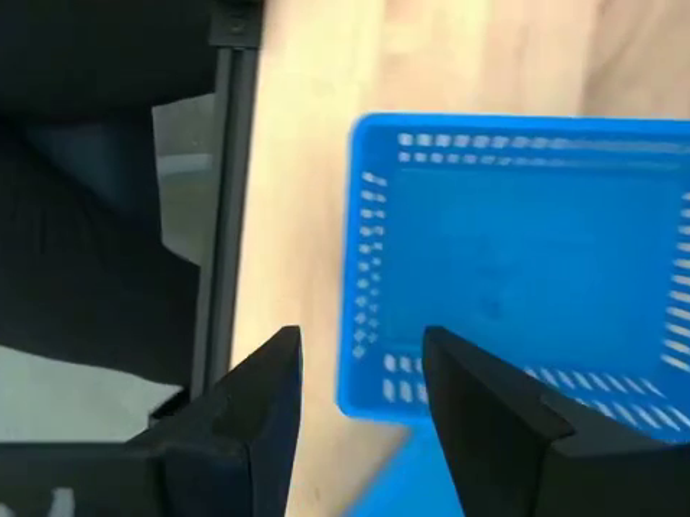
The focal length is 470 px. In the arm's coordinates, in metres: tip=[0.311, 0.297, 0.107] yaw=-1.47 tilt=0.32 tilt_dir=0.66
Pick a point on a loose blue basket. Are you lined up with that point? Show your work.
Loose blue basket: pixel (559, 260)
Spot straight below the gripper: (388, 282)
Gap right in the picture ≈ 0.076 m
Gap up in the picture ≈ 0.011 m
Picture right, in the arm's axes = (cos(yaw), sin(yaw)) = (cos(-1.47), sin(-1.47)) = (0.101, -0.995)
Picture up, in the arm's axes = (-sin(yaw), cos(yaw)) = (0.995, 0.101)
Move = gap right × picture right + gap up × picture up = 0.076 × (0.101, -0.995) + 0.011 × (0.995, 0.101) = (0.019, -0.075) m
Goal = tip + move = (0.311, 0.297) + (0.019, -0.075) = (0.330, 0.222) m
Length of the move = √(0.019² + (-0.075)²) = 0.077 m
Lined up (within 0.02 m)? 0.077 ≥ 0.02, so no
